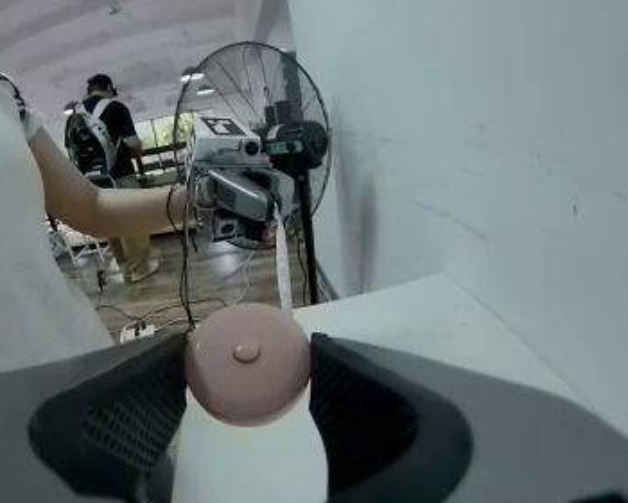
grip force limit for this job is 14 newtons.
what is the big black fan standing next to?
it's standing next to the pale wall.

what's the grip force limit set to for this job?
the grip force limit is 14 newtons.

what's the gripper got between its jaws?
it's holding a round pink object with a small raised bump in the middle.

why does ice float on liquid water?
ice floats because water expands as it freezes, making it less dense than the liquid.

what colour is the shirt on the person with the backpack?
black

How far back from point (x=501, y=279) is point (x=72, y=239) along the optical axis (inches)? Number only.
75.0

